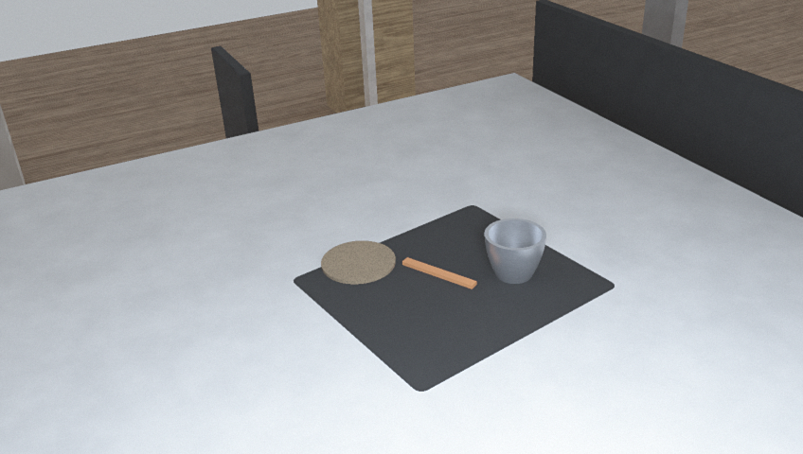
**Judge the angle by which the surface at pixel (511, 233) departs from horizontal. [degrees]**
80°

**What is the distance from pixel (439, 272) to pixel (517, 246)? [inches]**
3.8 inches

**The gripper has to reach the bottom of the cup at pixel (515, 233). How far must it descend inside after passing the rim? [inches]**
2.0 inches

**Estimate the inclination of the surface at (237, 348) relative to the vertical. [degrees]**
90°

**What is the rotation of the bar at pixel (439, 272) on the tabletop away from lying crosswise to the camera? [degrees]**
35°

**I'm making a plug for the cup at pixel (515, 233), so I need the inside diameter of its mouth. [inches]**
2.4 inches

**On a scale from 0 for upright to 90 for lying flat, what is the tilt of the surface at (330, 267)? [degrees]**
89°

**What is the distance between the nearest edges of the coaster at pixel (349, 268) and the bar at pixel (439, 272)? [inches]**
0.3 inches

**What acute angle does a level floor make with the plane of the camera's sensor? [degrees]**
59°

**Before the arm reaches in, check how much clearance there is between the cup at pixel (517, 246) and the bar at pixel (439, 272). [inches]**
0.9 inches

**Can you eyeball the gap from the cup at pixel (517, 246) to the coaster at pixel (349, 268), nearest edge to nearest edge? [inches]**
4.4 inches

